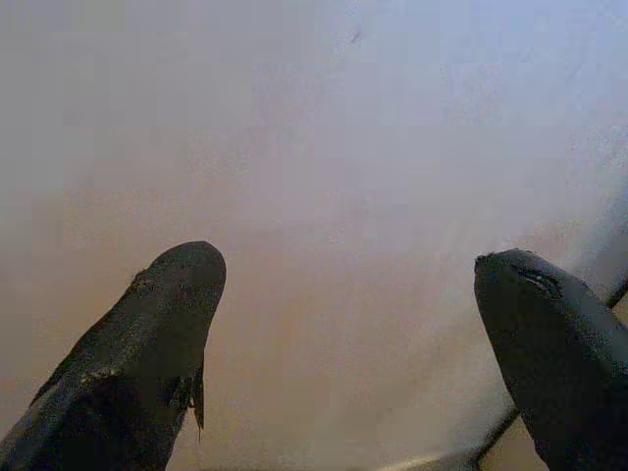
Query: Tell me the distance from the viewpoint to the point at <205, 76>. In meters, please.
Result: 0.199m
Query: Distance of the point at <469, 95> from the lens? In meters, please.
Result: 0.250m
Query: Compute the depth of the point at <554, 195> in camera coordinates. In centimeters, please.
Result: 35.0cm
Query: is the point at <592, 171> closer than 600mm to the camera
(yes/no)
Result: yes
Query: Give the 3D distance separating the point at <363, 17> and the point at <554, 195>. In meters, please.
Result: 0.250m
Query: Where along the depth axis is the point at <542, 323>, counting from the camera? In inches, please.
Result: 2.9in
